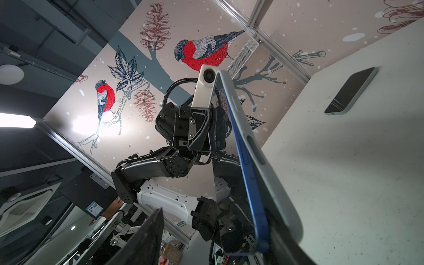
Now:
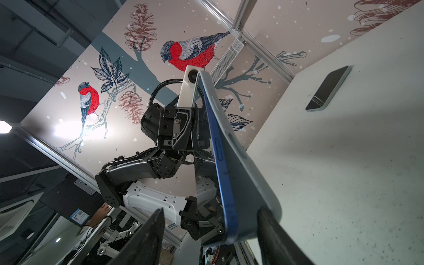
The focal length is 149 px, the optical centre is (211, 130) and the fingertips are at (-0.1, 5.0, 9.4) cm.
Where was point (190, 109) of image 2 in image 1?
[208, 110]
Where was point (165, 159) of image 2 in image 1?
[179, 158]
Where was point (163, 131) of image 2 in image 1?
[179, 132]
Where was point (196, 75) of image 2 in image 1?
[214, 74]
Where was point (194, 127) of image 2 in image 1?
[212, 128]
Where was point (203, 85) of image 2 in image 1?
[223, 85]
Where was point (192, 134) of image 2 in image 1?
[210, 135]
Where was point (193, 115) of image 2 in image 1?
[211, 116]
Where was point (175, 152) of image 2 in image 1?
[189, 152]
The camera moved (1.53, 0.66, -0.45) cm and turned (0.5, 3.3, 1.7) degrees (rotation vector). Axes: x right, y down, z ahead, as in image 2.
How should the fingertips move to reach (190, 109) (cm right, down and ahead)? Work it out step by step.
Match in image 1: (208, 110)
Lens distortion: small
Corrected for the turn = (208, 110) rotated by (-0.5, -3.3, -1.7) degrees = (199, 111)
Shift in x = 199 - 190 = 9 px, too small to triangulate
Depth by eye: about 18.4 cm
Right of the camera: about -2.5 cm
Down from the camera: about -2.4 cm
From the fingertips = (right, down, depth) - fingertips = (-2.5, -2.4, 18.4) - (-0.1, 5.0, 9.4) = (-2.4, -7.4, 9.0) cm
If I closed now, would that point be between the fingertips? no
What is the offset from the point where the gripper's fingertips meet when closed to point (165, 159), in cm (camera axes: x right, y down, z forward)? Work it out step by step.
Match in image 1: (179, 158)
Lens distortion: small
Corrected for the turn = (179, 158) rotated by (-0.5, -3.3, -1.7) degrees = (171, 161)
Shift in x = 171 - 165 = 6 px, too small to triangulate
Depth by eye: about 34.1 cm
Right of the camera: about -10.4 cm
Down from the camera: about 6.3 cm
From the fingertips = (right, down, depth) - fingertips = (-10.4, 6.3, 34.1) - (-0.1, 5.0, 9.4) = (-10.3, 1.3, 24.7) cm
If I closed now, would that point be between the fingertips? no
